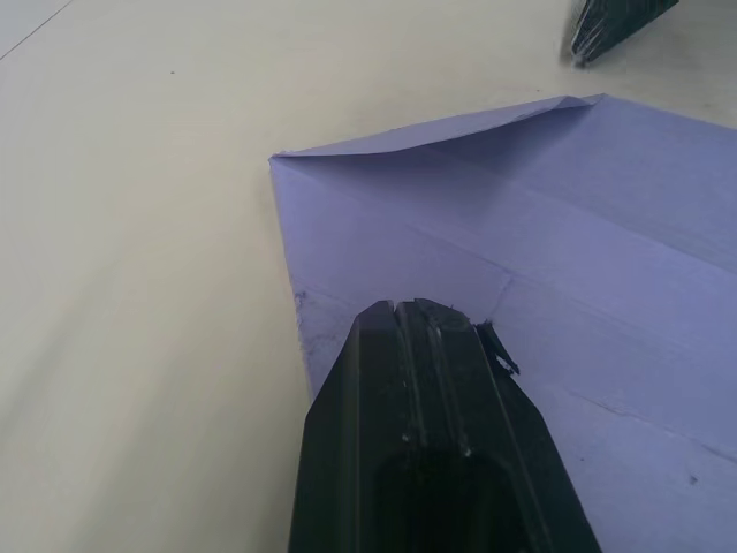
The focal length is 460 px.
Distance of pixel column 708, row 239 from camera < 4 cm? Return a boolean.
false
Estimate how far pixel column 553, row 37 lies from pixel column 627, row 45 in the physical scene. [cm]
That's roughly 2.4 cm.
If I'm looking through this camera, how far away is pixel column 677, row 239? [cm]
The depth is 10.7 cm.
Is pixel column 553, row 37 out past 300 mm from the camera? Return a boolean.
false
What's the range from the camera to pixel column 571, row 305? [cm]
Roughly 10.2 cm.
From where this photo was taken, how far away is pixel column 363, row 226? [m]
Pixel column 363, row 226 sits about 0.111 m away.
